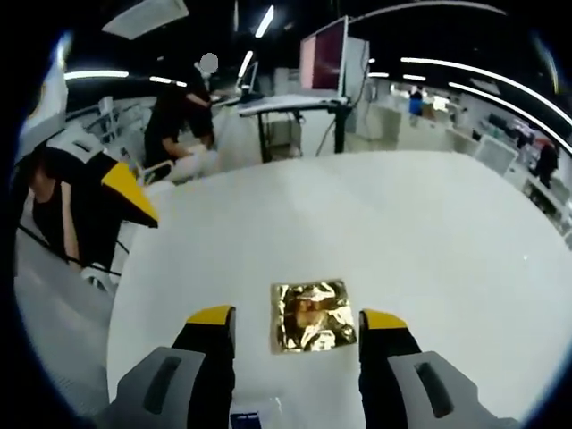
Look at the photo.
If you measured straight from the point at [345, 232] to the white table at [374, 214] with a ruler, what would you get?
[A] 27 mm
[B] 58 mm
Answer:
[B]
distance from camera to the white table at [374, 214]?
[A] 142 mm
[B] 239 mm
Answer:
[B]
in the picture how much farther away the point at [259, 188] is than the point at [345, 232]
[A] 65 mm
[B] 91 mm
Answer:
[B]
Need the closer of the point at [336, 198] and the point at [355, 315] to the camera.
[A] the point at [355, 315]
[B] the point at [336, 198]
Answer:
[A]
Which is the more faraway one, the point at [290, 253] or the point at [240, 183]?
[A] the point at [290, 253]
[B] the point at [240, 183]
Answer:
[B]
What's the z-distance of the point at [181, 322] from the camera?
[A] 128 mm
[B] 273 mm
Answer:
[A]
